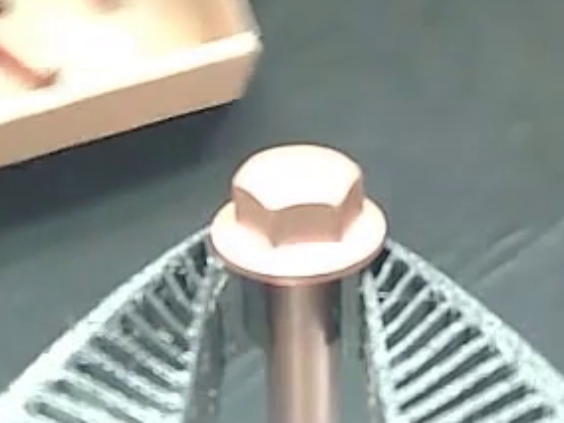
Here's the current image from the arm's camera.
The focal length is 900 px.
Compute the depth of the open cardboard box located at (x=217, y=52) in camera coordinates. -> 23.8 centimetres.
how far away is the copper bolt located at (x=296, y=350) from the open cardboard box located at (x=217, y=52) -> 13.1 centimetres.
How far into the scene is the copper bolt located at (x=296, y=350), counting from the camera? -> 12.4 centimetres.
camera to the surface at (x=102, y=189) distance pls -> 26.4 centimetres.
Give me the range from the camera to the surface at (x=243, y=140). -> 27.6 centimetres.
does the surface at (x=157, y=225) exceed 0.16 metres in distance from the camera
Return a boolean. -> True
